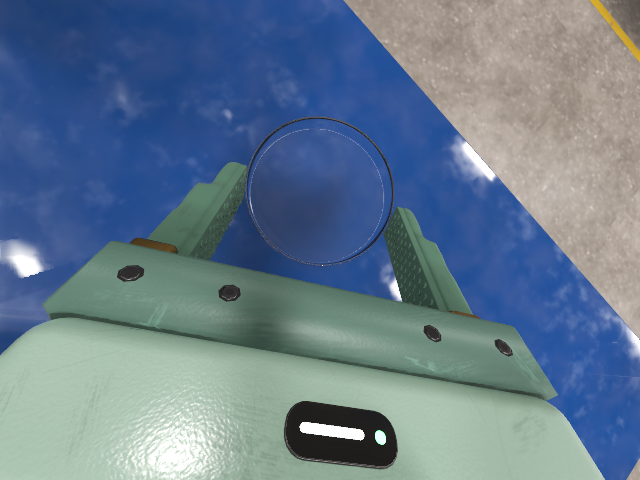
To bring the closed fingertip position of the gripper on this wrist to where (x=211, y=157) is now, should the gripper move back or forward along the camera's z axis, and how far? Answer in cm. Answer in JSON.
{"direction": "forward", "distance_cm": 13.2}

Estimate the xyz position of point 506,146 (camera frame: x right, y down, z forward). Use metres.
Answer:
(0.902, -0.452, 1.269)

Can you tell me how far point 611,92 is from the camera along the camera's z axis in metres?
1.401

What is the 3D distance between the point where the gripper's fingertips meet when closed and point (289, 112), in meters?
0.197

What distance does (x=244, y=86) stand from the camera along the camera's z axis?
0.965ft

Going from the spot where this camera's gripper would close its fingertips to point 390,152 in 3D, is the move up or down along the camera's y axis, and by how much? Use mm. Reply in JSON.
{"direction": "up", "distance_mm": 84}

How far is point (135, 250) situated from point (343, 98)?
312 millimetres

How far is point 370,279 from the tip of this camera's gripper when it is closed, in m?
0.175

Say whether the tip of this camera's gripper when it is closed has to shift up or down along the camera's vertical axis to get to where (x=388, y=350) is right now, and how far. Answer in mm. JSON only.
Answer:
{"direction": "down", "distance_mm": 47}

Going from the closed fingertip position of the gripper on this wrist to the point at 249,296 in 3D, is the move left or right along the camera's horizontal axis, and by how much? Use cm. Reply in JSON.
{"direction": "left", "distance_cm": 1.6}

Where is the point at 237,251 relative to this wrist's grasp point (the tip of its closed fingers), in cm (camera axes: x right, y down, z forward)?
(-8.8, 3.4, 12.9)

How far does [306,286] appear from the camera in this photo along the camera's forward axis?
0.218 ft

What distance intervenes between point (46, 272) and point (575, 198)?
6.188 ft

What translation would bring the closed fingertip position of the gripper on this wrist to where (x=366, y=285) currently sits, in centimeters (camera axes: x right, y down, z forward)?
(5.3, 7.4, 14.9)

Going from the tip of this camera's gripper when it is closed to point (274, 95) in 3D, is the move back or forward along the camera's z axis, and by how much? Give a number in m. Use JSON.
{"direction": "forward", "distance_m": 0.148}

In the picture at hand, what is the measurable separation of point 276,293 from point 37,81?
0.376m

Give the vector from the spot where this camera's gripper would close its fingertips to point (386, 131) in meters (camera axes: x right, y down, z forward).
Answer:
(0.080, -0.109, 0.167)

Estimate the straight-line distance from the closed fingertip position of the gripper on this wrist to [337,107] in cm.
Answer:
20.9

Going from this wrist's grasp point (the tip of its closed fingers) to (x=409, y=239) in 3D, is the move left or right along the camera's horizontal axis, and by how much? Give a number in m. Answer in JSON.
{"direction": "right", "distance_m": 0.043}

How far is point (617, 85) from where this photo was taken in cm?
141.1
